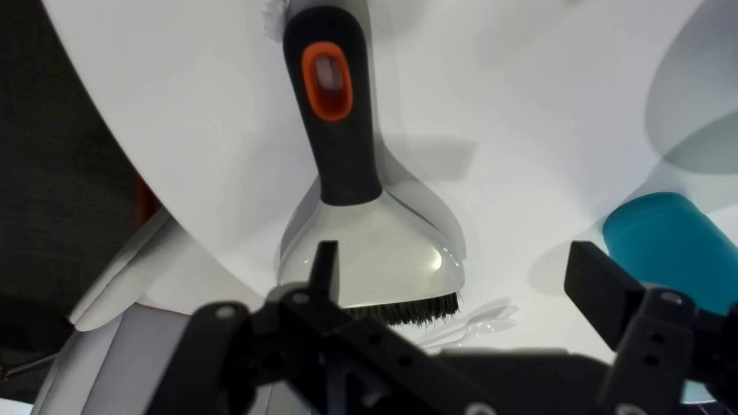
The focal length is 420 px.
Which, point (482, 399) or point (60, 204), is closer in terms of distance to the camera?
point (482, 399)

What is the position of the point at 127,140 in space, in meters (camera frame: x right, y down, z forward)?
(-0.137, -0.038, 0.237)

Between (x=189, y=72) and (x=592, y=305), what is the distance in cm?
20.8

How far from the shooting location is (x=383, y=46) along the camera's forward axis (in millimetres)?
212

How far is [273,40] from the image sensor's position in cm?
20.5

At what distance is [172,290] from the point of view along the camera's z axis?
0.88 metres

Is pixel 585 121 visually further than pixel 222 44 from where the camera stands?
Yes

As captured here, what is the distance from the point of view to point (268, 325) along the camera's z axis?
111mm

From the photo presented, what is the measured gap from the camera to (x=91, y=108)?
1023mm

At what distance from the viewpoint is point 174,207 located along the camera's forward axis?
278mm

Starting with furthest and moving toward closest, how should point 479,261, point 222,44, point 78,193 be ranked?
point 78,193
point 479,261
point 222,44

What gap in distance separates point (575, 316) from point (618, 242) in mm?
168

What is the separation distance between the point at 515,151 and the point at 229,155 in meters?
0.18

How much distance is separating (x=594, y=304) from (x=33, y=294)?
6.284 feet

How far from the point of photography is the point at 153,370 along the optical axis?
86.4 centimetres

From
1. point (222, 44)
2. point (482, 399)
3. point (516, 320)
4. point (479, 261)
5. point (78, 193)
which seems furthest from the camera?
point (78, 193)

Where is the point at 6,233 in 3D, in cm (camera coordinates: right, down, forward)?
(-112.0, 7.4, 129.4)

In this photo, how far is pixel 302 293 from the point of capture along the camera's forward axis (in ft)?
0.38

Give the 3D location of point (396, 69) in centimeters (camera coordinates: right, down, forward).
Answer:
(1.2, -7.3, 22.1)

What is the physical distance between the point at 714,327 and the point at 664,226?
0.21 meters

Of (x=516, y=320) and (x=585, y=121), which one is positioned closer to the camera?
(x=585, y=121)

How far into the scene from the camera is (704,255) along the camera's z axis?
0.865 feet

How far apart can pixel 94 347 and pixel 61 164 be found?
1.901ft
